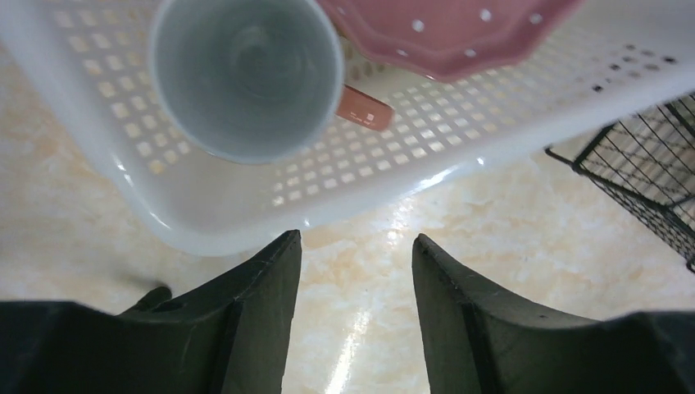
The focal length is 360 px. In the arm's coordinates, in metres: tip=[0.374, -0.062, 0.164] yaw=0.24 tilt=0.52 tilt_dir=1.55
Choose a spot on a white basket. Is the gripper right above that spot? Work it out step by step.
White basket: at (614, 63)
Where the gripper would land: (342, 207)
Gap right in the picture ≈ 0.160 m
Gap up in the picture ≈ 0.071 m
Picture right, in the arm's axes = (cos(yaw), sin(yaw)) = (cos(0.24), sin(0.24)) = (0.971, 0.238)
Picture up, in the arm's axes = (-sin(yaw), cos(yaw)) = (-0.238, 0.971)
Move = gap right * picture right + gap up * picture up = 0.160 * (0.971, 0.238) + 0.071 * (-0.238, 0.971) = (0.138, 0.107) m
Target = tip + move = (0.374, -0.062) + (0.138, 0.107) = (0.512, 0.045) m
Length of the move = sqrt(0.138^2 + 0.107^2) = 0.175 m
Lined up (within 0.02 m)? 0.175 >= 0.02, so no
